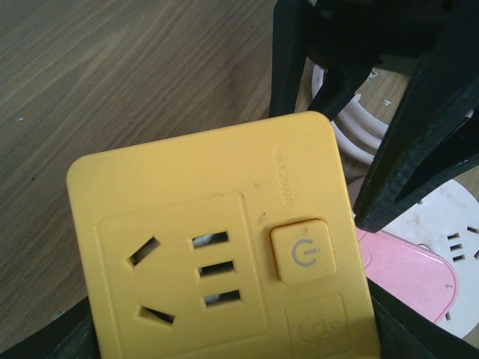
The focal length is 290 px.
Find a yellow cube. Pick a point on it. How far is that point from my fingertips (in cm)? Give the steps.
Where the fingertips would meet: pixel (240, 287), depth ≈ 9.5 cm
Yellow cube: pixel (218, 239), depth ≈ 6.3 cm
Forward = object depth - fingertip depth = 6.3 - 9.5 = -3.2 cm
Right of the fingertips ≈ -0.5 cm
Down from the fingertips ≈ -2.2 cm
Total distance = √(forward² + right² + down²) = √((-3.2)² + (-0.5)² + (-2.2)²) = 3.9 cm
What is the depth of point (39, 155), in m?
0.153
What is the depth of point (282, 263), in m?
0.061
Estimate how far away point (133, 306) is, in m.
0.061
